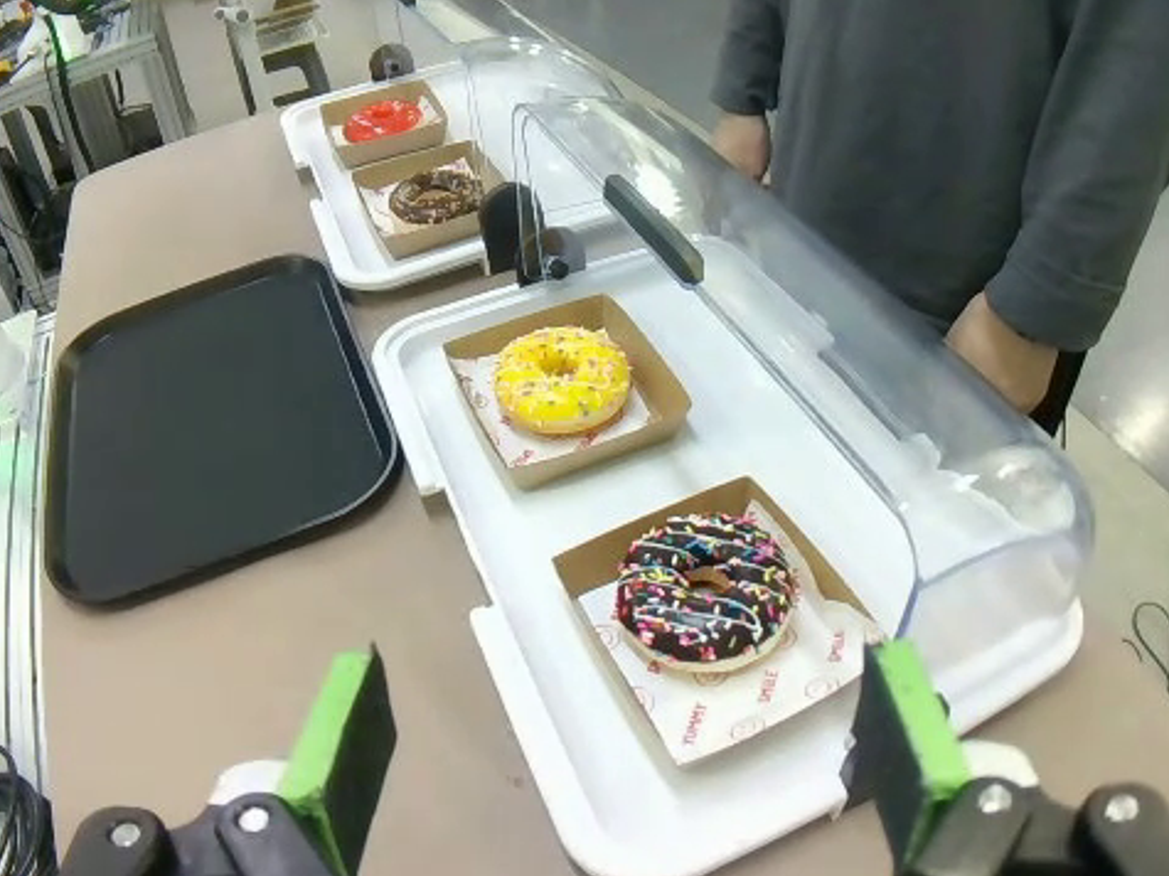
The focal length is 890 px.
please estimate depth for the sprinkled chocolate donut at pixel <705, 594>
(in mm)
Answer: 444
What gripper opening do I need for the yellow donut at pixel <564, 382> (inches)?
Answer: 3.5
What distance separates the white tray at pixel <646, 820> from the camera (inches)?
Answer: 15.1
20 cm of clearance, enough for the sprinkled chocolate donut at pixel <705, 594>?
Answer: Yes.
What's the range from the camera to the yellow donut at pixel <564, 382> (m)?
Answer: 0.581
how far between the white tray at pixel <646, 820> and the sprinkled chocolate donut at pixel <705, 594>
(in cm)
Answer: 12.0
